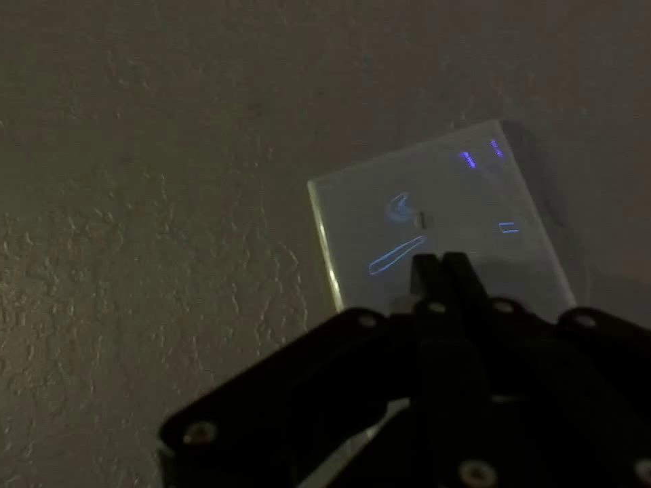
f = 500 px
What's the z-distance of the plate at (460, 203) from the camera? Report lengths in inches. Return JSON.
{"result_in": 7.3}
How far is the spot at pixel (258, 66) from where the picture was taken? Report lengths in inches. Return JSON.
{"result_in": 9.2}
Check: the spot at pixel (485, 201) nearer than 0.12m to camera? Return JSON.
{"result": false}
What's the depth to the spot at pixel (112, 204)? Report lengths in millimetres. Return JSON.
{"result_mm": 232}
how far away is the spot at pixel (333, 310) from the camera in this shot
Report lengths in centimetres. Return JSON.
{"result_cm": 18.8}
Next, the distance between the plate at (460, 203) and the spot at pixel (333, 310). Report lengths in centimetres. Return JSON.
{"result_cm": 6.3}
